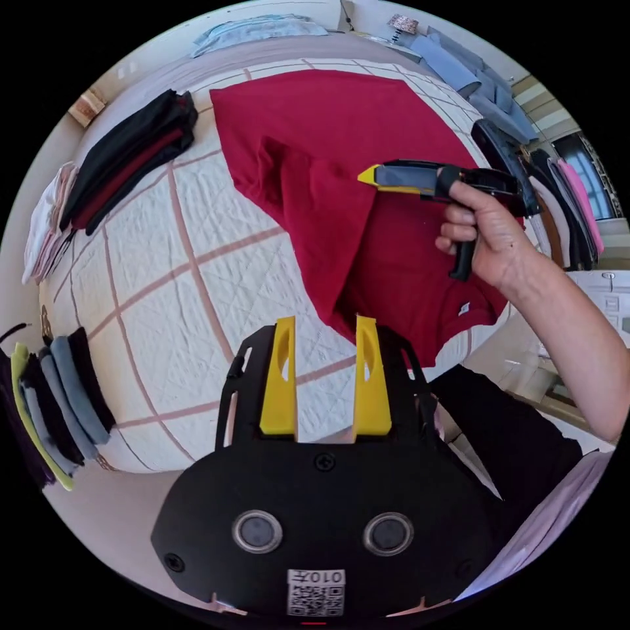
**How far into the scene is the point at [365, 252], counting from the camera?
[a] 1539 millimeters
[b] 804 millimeters
[c] 420 millimeters
[d] 219 millimeters**
d

**Could you work out the distance between the point at [299, 235] and the point at [300, 342]?
[a] 73 millimeters
[b] 130 millimeters**
b

**What is the distance between the point at [180, 335] and the point at [207, 190], measured point to point?
[a] 334 millimeters
[b] 213 millimeters**
b

**So how far away from us is the point at [299, 235] in this picture?
[a] 204 millimeters
[b] 122 millimeters**
a

**400 millimeters: is the point at [340, 220] farther than that from the camera?
[a] No
[b] Yes**
a

